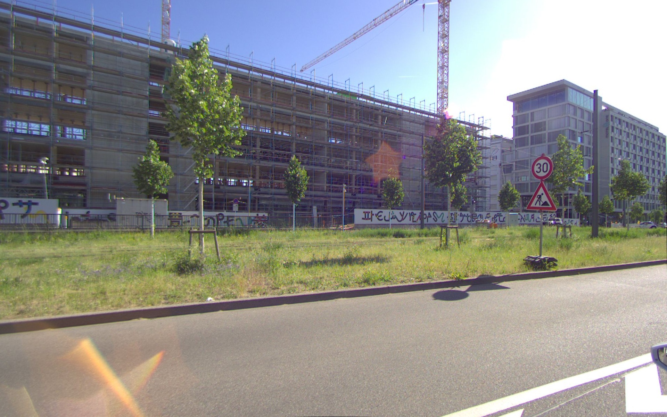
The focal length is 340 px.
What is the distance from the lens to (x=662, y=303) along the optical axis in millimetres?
5976

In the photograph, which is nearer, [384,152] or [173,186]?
[173,186]

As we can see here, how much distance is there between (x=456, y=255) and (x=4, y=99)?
44.1 meters

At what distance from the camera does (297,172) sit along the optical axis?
2682 cm

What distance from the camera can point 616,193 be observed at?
85.6 feet

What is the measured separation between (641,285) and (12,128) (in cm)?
4699

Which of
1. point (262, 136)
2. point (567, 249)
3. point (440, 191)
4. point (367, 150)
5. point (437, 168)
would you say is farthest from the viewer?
point (440, 191)

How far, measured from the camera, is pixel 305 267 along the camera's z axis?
8432 mm

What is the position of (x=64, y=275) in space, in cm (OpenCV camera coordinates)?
(-586, 133, 738)

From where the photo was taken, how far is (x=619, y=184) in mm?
25252

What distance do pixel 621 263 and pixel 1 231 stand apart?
1126 inches

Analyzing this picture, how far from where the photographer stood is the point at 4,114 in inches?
1246

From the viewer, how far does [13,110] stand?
36750mm

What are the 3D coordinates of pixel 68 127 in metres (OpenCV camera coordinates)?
(-33.05, -9.91, 42.24)

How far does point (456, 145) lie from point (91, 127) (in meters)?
38.8

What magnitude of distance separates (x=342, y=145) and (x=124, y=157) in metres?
29.8

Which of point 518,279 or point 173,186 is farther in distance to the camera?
point 173,186

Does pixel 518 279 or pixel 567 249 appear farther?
pixel 567 249

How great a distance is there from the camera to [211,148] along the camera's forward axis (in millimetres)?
8990

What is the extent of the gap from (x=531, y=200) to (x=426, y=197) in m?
56.8

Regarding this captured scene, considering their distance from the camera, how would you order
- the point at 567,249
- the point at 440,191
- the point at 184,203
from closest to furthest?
the point at 567,249 → the point at 184,203 → the point at 440,191

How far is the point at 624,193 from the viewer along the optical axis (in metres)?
25.6

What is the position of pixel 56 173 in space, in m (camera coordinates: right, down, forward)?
(-27.63, -3.56, 33.78)
